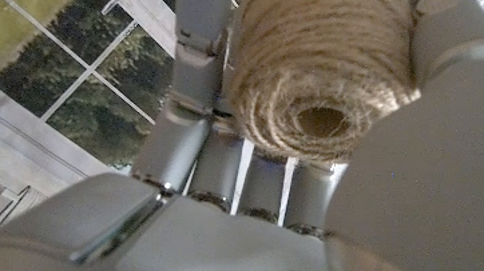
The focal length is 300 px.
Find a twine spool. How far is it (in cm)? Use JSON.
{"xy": [322, 79], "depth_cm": 7.9}
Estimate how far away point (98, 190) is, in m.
0.073
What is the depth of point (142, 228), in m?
0.069
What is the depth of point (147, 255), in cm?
6.2
